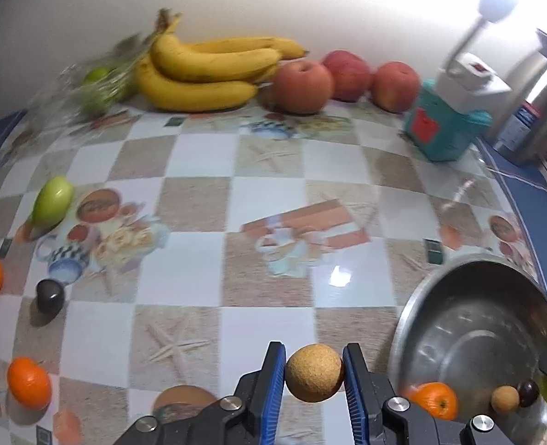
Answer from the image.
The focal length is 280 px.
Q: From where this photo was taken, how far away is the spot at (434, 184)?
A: Around 11.3 in.
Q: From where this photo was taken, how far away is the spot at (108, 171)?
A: Around 10.4 in.
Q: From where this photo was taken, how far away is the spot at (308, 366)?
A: Around 4.0 in.
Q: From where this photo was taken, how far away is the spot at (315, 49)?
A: Around 15.0 in.
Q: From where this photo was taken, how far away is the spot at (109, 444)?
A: Around 4.9 in.
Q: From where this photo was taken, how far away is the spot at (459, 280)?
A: Around 7.6 in.
